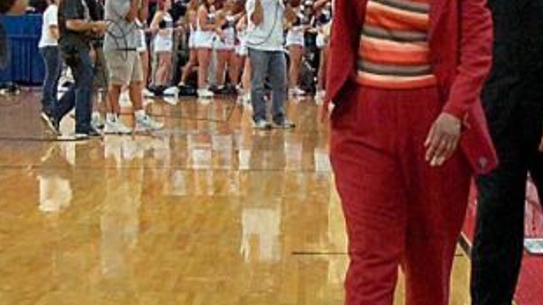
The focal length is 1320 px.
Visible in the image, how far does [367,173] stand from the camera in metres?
3.76

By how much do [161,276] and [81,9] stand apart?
6.04 meters

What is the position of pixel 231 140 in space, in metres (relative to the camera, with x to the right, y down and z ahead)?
(-0.36, -0.11, 11.94)

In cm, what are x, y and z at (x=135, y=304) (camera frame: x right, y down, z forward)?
(-53, 59, 522)

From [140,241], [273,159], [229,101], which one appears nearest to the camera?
[140,241]

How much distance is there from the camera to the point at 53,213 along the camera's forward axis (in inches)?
299

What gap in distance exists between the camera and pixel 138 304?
17.1 feet

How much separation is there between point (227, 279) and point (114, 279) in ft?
1.59

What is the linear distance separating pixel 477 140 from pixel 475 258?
74 cm

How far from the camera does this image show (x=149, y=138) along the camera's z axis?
11.9 meters

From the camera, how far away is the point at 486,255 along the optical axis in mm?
4357

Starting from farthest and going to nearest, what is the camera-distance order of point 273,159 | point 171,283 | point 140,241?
point 273,159
point 140,241
point 171,283

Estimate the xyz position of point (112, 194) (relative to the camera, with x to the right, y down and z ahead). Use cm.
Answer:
(-100, 26, 837)

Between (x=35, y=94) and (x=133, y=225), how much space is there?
38.0 feet

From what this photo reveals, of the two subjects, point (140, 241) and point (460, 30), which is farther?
point (140, 241)

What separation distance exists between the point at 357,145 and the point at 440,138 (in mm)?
286

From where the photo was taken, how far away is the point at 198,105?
16.6m

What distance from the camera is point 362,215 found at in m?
3.74

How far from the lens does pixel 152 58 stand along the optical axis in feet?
63.4

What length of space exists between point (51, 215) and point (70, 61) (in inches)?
164

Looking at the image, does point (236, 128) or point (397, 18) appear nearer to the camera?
point (397, 18)

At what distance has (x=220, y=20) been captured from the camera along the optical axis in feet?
58.8

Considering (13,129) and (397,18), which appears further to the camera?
(13,129)
